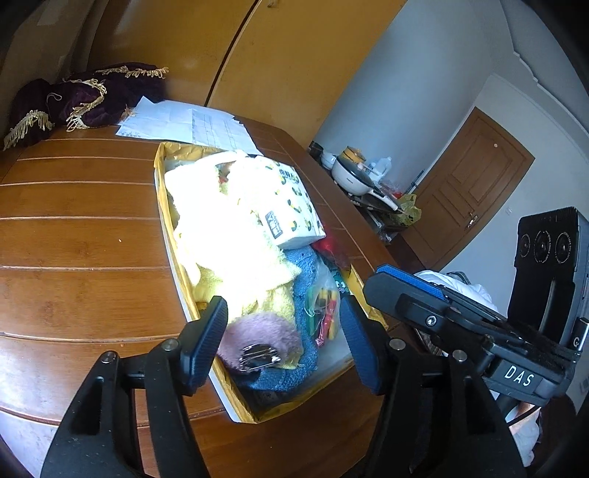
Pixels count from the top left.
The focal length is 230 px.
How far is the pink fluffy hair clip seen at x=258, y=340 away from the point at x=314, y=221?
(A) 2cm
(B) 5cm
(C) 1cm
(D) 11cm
(D)
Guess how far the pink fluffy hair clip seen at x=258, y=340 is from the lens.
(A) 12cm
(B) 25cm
(A)
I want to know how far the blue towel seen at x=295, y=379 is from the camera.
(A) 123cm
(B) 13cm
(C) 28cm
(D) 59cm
(B)
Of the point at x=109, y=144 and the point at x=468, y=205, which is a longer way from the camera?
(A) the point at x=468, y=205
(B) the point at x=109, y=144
(A)
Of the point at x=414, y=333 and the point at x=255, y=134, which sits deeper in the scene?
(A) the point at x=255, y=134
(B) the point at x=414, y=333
(A)
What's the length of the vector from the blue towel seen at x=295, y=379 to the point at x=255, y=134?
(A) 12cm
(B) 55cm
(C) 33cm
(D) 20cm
(B)
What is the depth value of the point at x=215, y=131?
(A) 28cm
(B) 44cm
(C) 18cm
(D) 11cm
(B)
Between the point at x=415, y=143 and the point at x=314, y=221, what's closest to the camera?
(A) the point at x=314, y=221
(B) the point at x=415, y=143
(A)
